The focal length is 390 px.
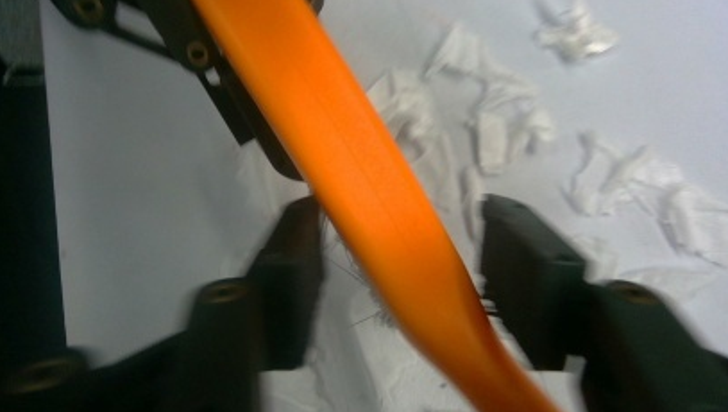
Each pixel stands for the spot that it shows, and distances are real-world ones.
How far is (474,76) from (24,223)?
0.24 meters

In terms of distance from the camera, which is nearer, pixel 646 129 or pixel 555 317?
pixel 555 317

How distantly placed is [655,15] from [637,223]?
0.513 feet

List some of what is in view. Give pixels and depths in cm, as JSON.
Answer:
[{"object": "handle", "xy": [365, 196], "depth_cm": 7.9}]

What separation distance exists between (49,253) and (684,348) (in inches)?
8.87

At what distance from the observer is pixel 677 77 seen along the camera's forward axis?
0.25 meters

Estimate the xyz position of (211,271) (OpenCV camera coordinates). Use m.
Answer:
(-0.070, 0.030, 0.181)

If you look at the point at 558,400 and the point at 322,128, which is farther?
the point at 558,400

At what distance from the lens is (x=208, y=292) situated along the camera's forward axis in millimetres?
68

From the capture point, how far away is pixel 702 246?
0.698ft

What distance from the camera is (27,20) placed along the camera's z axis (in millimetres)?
211

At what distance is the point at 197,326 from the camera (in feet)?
0.20

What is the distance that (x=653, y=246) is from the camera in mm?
210

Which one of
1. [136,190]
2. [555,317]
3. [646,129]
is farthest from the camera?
[646,129]

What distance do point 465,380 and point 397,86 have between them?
0.564 feet

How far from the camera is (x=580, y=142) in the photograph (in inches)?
8.84

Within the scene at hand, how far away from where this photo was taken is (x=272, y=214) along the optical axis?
19.1 centimetres

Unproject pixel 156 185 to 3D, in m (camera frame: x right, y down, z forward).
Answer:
(-0.101, -0.010, 0.190)
